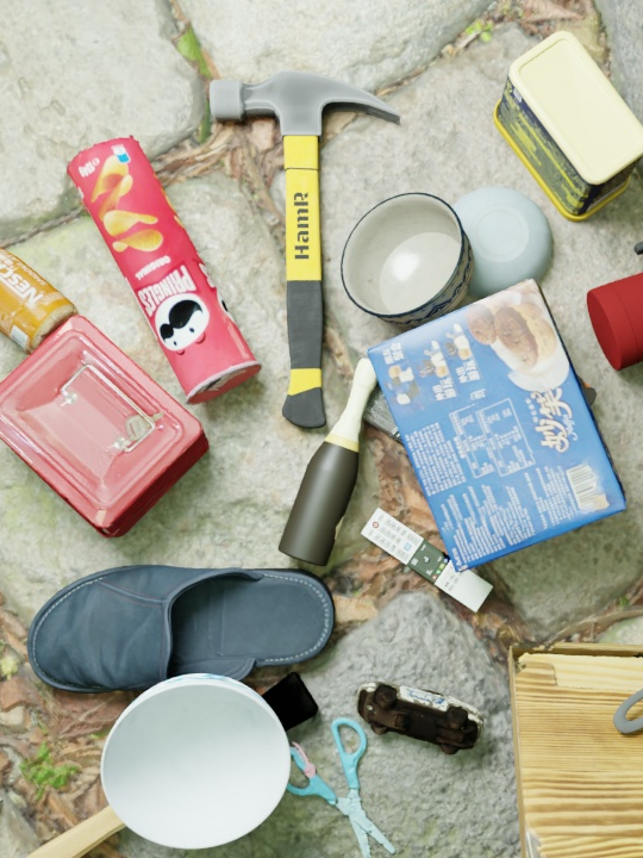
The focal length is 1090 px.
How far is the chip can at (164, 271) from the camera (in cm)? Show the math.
Edge pixels: (97, 143), (227, 391)
Physical span across the line of sight ≈ 24.5 cm
Apparent span = √((227 − 97)² + (391 − 143)²) = 280 px
Depth = focal length × physical span ÷ apparent span = 1090 × 24.5 ÷ 280 = 95.4 cm
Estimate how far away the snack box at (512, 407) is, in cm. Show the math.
Edge pixels: (449, 313), (544, 540)
Physical span across the line of sight ≈ 20.8 cm
Apparent span = √((544 − 449)² + (540 − 313)²) = 246 px
Depth = focal length × physical span ÷ apparent span = 1090 × 20.8 ÷ 246 = 92.2 cm
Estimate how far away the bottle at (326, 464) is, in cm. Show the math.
Edge pixels: (370, 361), (298, 560)
Physical span across the line of sight ≈ 18.6 cm
Apparent span = √((370 − 298)² + (560 − 361)²) = 212 px
Depth = focal length × physical span ÷ apparent span = 1090 × 18.6 ÷ 212 = 95.6 cm
